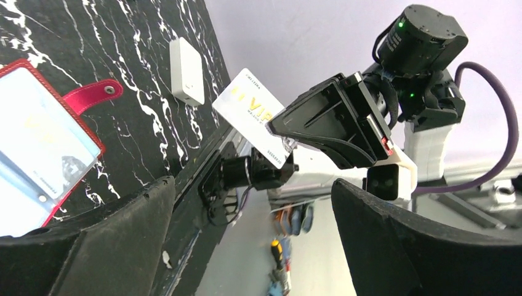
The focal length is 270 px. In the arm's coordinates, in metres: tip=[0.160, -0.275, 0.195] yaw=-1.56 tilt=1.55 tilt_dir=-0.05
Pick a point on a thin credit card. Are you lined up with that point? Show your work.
Thin credit card: at (245, 104)
Where the gripper would land if lowered straight down: (30, 221)
Offset right in the image: about 0.035 m
Offset up in the image: about 0.103 m
Image right, in the arm's axes = (cos(yaw), sin(yaw)) = (cos(-1.56), sin(-1.56)) = (0.011, -1.000)
Image up, in the arm's axes = (-sin(yaw), cos(yaw)) = (1.000, 0.011)
Move = offset right * image right + offset up * image up = 0.035 * (0.011, -1.000) + 0.103 * (1.000, 0.011) = (0.103, -0.034) m
New position = tip + move = (0.160, -0.275) + (0.103, -0.034) = (0.263, -0.309) m
Distance to move = sqrt(0.103^2 + (-0.034)^2) = 0.108 m
Lined up (within 0.02 m)? 0.108 >= 0.02, so no
